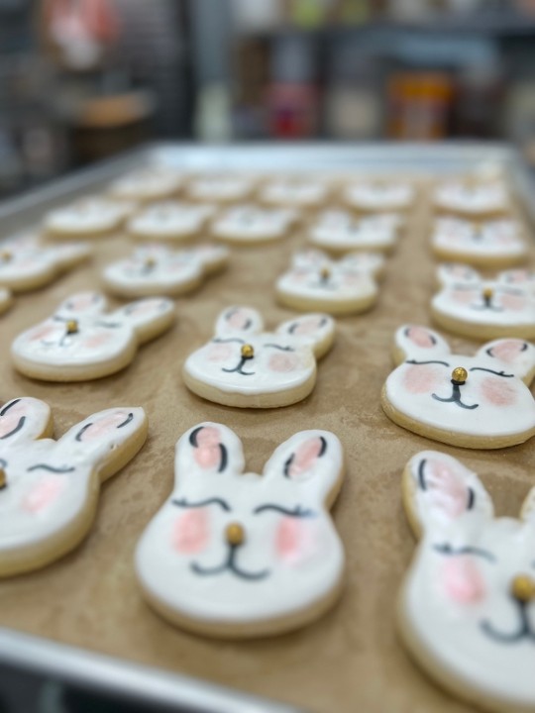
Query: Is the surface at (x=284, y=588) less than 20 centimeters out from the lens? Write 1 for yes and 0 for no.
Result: 0
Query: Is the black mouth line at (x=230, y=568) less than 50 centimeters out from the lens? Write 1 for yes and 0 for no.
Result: 1
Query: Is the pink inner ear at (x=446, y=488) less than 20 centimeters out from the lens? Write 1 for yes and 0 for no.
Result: 0
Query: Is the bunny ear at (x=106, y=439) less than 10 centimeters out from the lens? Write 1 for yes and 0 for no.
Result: 0
